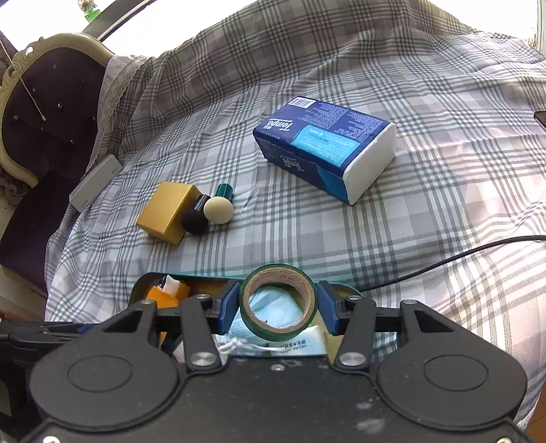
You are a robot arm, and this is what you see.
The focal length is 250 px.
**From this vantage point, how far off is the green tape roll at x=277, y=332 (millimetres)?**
Maybe 117 mm.

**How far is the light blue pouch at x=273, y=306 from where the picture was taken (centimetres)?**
Estimated at 24.1 cm.

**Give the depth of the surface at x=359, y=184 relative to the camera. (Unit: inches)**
The camera is 10.5 in from the surface at x=359, y=184.

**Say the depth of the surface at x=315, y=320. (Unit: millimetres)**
242 mm from the camera.

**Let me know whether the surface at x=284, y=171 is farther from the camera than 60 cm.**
No.

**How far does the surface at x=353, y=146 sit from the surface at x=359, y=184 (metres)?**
The distance is about 0.043 m.

